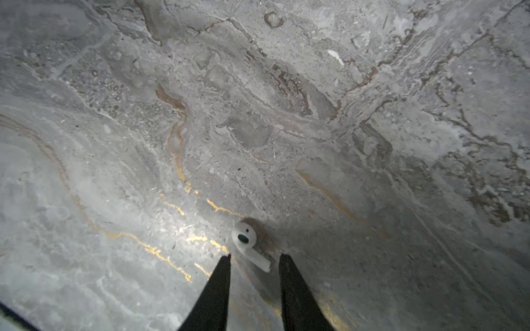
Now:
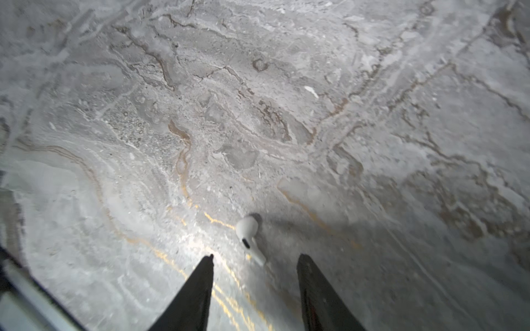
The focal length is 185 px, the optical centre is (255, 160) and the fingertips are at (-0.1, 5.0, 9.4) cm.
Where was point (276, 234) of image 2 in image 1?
[294, 223]
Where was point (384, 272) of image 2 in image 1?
[412, 260]
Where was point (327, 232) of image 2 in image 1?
[352, 219]
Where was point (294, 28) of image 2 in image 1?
out of view
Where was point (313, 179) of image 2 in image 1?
[337, 161]
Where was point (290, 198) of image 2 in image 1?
[311, 182]
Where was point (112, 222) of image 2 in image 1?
[85, 212]
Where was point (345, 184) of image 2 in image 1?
[372, 167]
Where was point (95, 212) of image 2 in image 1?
[60, 200]
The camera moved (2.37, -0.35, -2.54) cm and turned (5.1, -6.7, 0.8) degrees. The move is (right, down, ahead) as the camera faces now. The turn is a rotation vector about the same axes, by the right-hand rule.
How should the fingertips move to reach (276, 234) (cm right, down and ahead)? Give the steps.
Same point in image 1: (294, 223)
Lens distortion: small
Corrected for the turn = (294, 223) rotated by (-5.1, 6.7, -0.8) degrees = (320, 244)
Shift in x = 320 − 276 = 44 px
Pixels from centre = 320 − 255 = 65 px
Depth = (focal length × move right − pixels from centre × move ahead) ÷ shift = (185 × 2.37 − 65 × (-2.54)) ÷ 44 = (438.45 − (-165.1)) ÷ 44 = 603.55 ÷ 44 = 13.7 cm
Right of the camera ≈ 1.6 cm
Down from the camera ≈ 5.1 cm
Offset = (right, down, depth) − fingertips = (1.6, 5.1, 13.7) − (-0.1, 5.0, 9.4) = (1.7, 0.1, 4.3) cm
If I closed now, would that point be between the fingertips? no
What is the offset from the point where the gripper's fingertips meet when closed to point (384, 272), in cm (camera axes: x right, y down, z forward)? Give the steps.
Same point in image 1: (412, 260)
Lens distortion: small
Corrected for the turn = (412, 260) rotated by (-5.1, 6.7, -0.8) degrees = (467, 294)
Shift in x = 467 − 384 = 83 px
Pixels from centre = 467 − 255 = 212 px
Depth = (focal length × move right − pixels from centre × move ahead) ÷ shift = (185 × 2.37 − 212 × (-2.54)) ÷ 83 = (438.45 − (-538.48)) ÷ 83 = 976.93 ÷ 83 = 11.8 cm
Right of the camera ≈ 8.3 cm
Down from the camera ≈ 6.7 cm
Offset = (right, down, depth) − fingertips = (8.3, 6.7, 11.8) − (-0.1, 5.0, 9.4) = (8.4, 1.7, 2.4) cm
If I closed now, would that point be between the fingertips? no
